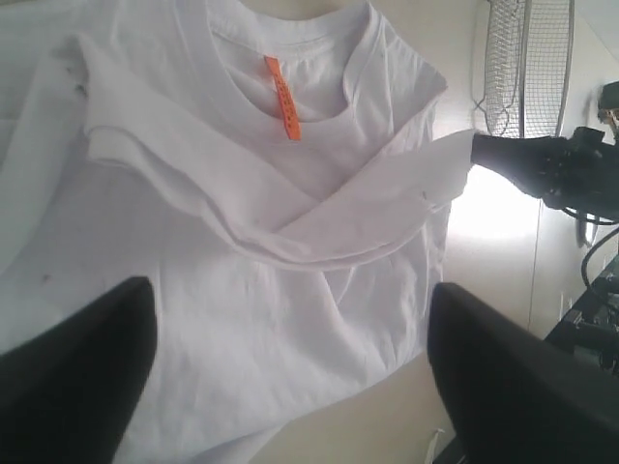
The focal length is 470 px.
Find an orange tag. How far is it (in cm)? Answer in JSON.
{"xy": [291, 120], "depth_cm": 30.6}
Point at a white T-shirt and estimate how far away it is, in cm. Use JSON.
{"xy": [297, 253], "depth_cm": 31.9}
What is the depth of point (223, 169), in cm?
27.1
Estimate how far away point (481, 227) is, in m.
0.65
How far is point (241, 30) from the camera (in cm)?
28.3
